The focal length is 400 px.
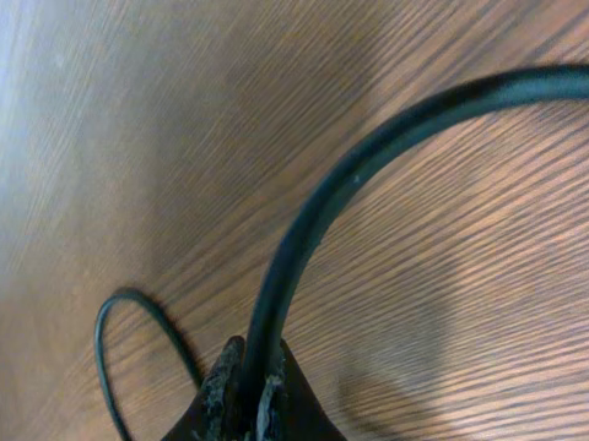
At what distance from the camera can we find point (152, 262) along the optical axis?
231 millimetres

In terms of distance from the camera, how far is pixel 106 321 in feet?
0.921

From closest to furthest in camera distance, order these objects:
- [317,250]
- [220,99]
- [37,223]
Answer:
[317,250]
[220,99]
[37,223]

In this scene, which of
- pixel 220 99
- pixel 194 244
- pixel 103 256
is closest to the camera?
pixel 220 99

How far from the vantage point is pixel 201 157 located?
0.628ft

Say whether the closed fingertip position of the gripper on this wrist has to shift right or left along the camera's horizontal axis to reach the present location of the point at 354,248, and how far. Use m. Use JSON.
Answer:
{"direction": "right", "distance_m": 0.030}

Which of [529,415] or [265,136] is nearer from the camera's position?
[529,415]

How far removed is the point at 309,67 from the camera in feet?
0.484

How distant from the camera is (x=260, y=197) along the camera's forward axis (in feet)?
0.560

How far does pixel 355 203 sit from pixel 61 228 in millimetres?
272

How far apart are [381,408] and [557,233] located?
8.3 cm

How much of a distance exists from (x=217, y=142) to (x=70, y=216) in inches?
7.28

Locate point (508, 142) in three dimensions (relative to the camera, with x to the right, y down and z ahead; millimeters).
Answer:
(57, -21, 113)

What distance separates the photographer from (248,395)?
0.071 m

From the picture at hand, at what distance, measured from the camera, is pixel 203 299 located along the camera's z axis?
0.204m

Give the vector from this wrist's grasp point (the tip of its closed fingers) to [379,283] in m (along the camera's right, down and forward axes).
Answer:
(0.038, -0.013, 0.047)

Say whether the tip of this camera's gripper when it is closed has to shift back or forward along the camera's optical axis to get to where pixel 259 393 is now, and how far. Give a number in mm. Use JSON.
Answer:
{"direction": "back", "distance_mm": 21}

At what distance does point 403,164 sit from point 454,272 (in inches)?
1.45

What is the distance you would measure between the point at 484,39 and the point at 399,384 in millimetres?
111

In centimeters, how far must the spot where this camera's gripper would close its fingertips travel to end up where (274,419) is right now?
3.5

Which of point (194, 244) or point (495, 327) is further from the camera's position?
point (194, 244)

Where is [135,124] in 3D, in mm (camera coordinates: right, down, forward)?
(-93, -56, 225)

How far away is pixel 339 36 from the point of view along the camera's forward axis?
0.139 metres

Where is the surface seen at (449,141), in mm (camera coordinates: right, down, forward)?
(45, -23, 122)

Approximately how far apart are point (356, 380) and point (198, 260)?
9.7 centimetres

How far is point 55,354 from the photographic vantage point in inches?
14.12

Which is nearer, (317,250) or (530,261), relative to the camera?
(530,261)
